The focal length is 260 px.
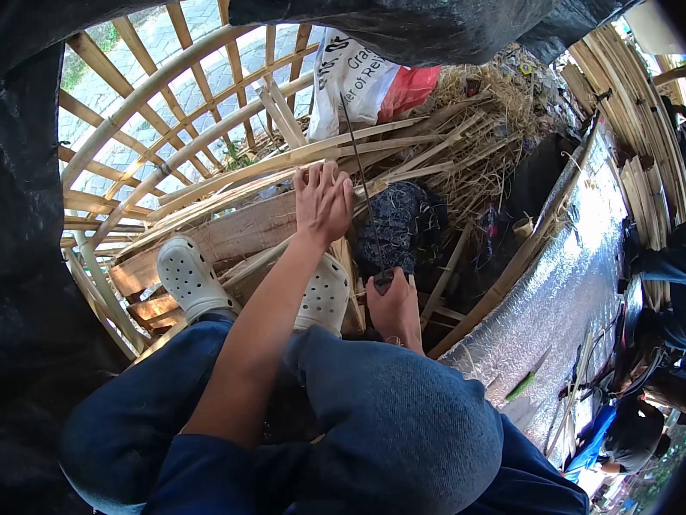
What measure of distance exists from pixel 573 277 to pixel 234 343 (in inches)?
30.81

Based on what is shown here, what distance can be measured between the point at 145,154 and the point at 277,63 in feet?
1.375

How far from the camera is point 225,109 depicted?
4.948 ft

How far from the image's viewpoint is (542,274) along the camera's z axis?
48.9 centimetres

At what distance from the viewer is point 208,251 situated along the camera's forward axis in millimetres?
466

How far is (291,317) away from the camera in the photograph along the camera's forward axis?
303 mm

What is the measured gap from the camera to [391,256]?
625mm

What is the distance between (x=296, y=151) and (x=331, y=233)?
370mm

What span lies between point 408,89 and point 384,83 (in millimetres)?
172

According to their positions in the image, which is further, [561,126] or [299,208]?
[561,126]

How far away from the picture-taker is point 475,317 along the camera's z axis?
1.625ft

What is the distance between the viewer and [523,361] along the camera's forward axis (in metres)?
0.481

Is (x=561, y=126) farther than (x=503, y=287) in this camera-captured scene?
Yes

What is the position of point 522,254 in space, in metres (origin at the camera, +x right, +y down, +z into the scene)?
(0.417, -0.005, 0.511)

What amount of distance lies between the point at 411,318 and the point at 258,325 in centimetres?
23.1

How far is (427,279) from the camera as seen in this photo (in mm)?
753

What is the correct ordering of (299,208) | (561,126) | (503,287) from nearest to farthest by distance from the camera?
(299,208)
(503,287)
(561,126)

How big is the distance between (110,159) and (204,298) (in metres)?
2.022

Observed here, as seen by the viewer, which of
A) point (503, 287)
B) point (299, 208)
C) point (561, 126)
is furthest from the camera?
point (561, 126)

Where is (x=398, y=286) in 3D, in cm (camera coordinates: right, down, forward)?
(8.3, 4.4, 39.3)

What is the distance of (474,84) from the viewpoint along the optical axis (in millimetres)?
873

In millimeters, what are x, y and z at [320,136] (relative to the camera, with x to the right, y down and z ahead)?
(-58, -328, 665)
